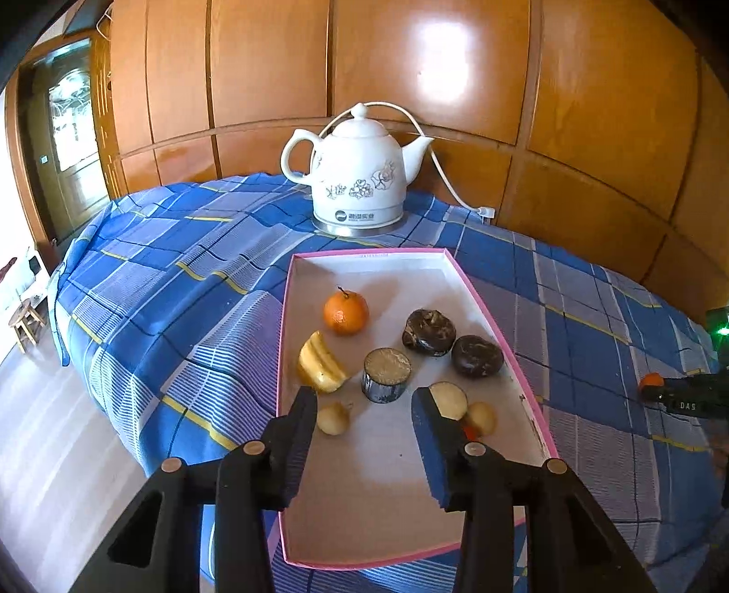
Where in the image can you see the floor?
(56,436)

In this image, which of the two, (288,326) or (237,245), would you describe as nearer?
(288,326)

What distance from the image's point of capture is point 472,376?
0.699ft

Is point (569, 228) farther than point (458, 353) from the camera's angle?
Yes

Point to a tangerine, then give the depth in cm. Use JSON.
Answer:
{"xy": [345, 312], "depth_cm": 24.4}

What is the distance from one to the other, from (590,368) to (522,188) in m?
0.357

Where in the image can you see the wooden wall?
[596,113]

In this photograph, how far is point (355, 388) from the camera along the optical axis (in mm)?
216

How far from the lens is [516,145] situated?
0.412 meters

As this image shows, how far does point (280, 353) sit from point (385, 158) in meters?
0.295

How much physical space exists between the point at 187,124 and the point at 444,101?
28.72 inches

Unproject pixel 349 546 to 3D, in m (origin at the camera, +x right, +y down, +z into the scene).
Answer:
(-0.009, 0.150, 0.122)

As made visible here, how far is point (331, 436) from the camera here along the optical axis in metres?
0.183

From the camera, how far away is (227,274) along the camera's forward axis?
1.033 feet

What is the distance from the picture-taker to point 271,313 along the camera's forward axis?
0.867ft

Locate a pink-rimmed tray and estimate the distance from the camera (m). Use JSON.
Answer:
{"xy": [380, 482], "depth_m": 0.158}

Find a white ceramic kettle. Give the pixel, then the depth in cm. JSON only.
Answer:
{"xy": [358, 178], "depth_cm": 36.2}

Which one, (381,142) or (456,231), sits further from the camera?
(456,231)

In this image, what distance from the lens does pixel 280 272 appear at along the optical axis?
1.058ft

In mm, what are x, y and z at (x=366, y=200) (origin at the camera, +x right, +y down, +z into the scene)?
(2, -134, 380)

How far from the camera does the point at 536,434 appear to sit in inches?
6.60

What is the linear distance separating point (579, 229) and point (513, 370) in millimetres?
429
